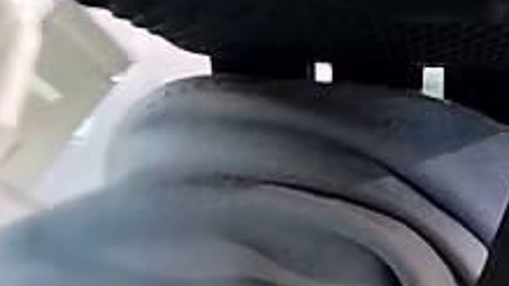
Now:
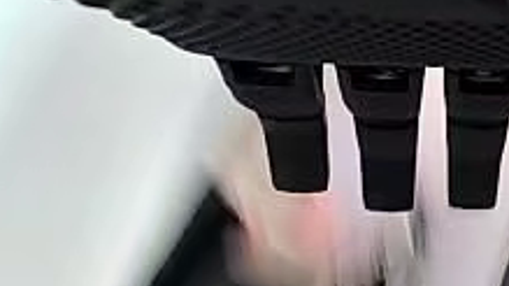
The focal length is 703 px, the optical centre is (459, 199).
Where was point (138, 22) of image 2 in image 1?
on the gripper
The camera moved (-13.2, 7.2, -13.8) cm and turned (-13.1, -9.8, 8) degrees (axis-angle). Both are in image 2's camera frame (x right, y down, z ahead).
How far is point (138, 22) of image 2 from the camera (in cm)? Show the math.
Same point in image 1: it moves with the camera, so can't triangulate
Depth by eye ≈ 8.1 cm
